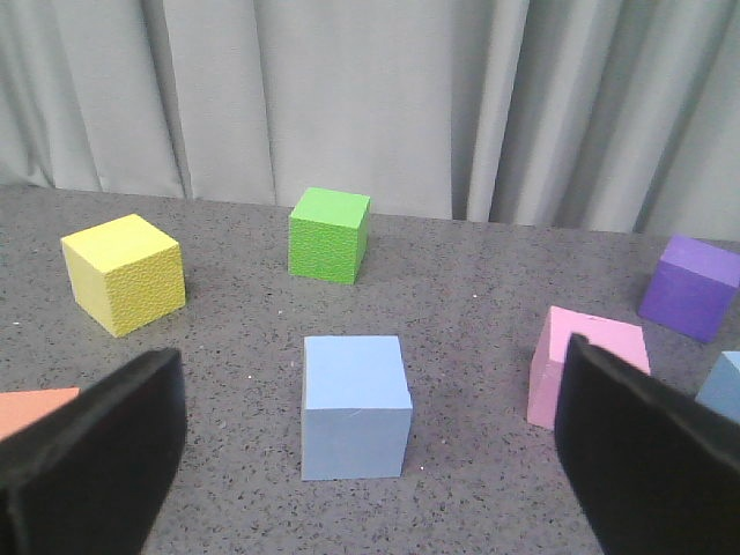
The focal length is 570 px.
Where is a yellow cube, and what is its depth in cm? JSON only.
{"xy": [124, 265], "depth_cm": 40.2}
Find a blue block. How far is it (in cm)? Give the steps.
Pixel: (355, 413)
Edge pixels: (357, 337), (357, 478)
Apparent size = 478 − 337 = 141 px
Actual size ≈ 8.3 cm
Distance from the camera = focal length × actual size ÷ apparent size = 570 × 8.3 ÷ 141 = 33.6 cm
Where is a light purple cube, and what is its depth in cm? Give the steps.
Pixel: (695, 283)
Edge pixels: (675, 330), (711, 245)
Apparent size = √((711 − 675)² + (330 − 245)²) = 92 px
Actual size ≈ 8.1 cm
Distance from the camera = focal length × actual size ÷ apparent size = 570 × 8.1 ÷ 92 = 50.2 cm
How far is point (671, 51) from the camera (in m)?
0.540
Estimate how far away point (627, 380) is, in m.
0.084
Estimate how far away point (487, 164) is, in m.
0.603
